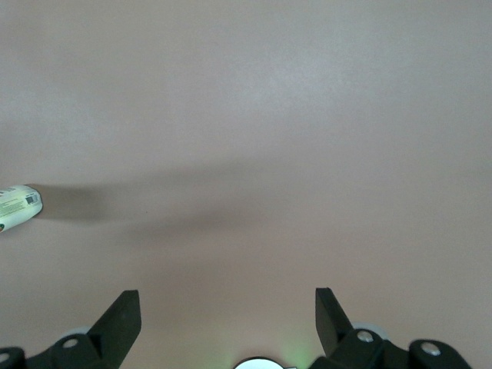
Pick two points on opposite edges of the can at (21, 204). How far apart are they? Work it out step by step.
Actual span ≈ 7.7 cm
Edges: (21, 185), (21, 223)
Span in pixels = 223 - 185 = 38 px
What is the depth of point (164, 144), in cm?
59.1
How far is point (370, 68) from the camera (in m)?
0.558
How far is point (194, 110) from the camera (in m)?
0.576
